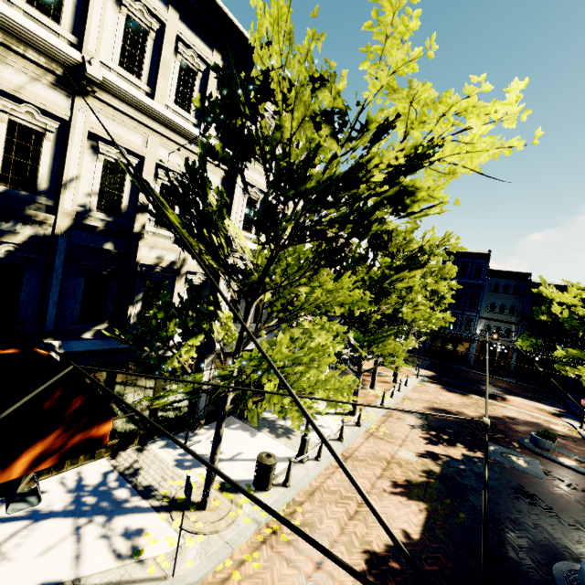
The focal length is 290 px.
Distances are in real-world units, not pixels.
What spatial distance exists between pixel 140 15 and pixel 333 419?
53.0ft

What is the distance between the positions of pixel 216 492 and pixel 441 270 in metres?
21.4

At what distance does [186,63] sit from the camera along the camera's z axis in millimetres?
9031

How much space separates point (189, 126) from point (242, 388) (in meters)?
9.01

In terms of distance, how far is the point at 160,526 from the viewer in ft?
22.6

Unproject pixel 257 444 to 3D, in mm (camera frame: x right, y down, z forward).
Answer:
(-1316, 5691, 10938)

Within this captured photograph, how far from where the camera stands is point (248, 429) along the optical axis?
1194cm

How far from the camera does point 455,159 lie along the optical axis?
541cm

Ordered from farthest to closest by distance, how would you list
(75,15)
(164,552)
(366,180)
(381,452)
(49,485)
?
(381,452) > (49,485) > (75,15) > (164,552) > (366,180)

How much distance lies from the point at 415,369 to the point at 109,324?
27281mm

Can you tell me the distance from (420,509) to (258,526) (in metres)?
5.30

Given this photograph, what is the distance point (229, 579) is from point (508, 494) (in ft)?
34.6

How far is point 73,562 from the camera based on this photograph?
18.9ft

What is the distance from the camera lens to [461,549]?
25.9 ft

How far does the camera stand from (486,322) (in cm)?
3634

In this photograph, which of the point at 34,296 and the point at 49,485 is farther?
the point at 49,485

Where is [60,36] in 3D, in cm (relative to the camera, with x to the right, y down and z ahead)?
(-520, -575, 656)

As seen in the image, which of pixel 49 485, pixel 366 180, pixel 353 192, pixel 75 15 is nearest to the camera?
pixel 366 180

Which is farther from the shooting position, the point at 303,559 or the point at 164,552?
the point at 303,559

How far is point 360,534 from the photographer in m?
7.83

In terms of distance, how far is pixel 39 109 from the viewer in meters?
6.48

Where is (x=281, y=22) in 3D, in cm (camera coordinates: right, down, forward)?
(-21, -487, 527)

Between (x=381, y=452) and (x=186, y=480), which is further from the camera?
(x=381, y=452)
